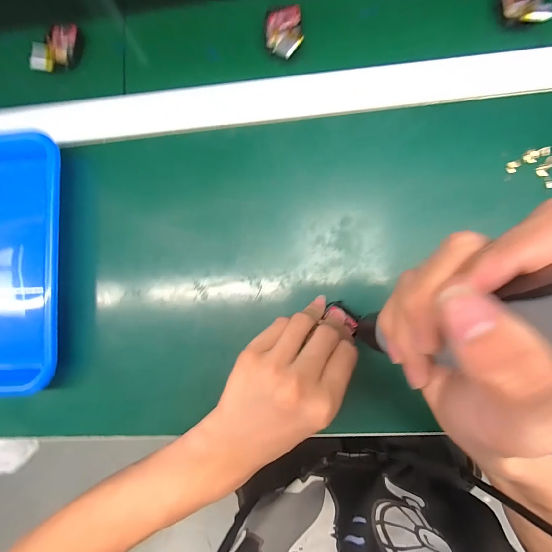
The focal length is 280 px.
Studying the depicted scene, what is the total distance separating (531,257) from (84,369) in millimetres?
370

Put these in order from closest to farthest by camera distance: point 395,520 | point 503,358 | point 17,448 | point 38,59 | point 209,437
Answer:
point 503,358, point 209,437, point 395,520, point 38,59, point 17,448

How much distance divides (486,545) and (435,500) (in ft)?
0.190

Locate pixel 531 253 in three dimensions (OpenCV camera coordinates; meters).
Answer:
(0.082, -0.007, 0.091)

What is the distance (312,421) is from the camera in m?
0.172

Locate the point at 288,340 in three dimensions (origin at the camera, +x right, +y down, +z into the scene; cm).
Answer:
(0.8, 4.5, 20.0)

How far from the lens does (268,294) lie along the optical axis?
0.881 feet

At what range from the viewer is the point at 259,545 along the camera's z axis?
0.225 metres

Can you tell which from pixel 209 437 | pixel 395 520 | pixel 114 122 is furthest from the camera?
pixel 114 122

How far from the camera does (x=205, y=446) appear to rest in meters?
0.208

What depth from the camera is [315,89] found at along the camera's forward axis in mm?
559

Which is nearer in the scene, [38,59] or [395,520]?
[395,520]

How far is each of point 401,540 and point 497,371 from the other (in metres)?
0.217

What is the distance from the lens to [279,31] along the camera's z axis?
285 mm

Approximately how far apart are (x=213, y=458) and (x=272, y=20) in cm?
39.7

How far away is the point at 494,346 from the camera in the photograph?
8.2 cm

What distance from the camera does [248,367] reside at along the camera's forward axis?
195mm

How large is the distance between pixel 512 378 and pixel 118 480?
11.03 inches

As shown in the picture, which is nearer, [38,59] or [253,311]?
[253,311]

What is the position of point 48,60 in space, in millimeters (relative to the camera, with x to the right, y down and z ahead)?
(-237, -224, 296)

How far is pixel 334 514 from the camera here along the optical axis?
24.0 centimetres

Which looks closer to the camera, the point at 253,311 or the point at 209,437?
the point at 209,437
